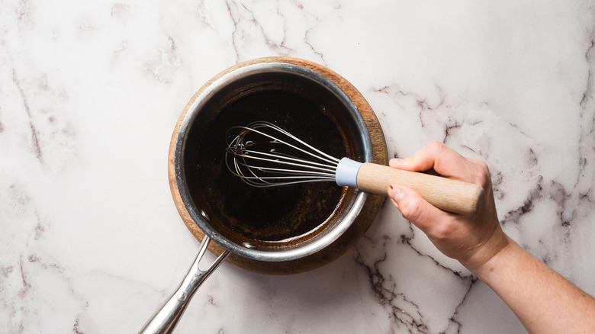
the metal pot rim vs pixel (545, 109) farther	Pixel (545, 109)
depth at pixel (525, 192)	57 centimetres
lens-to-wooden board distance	53 centimetres
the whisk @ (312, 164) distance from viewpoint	51 centimetres
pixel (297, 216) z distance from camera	52 centimetres
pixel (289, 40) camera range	58 centimetres
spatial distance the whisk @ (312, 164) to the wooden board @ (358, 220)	7 centimetres
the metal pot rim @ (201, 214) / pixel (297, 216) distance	10 centimetres
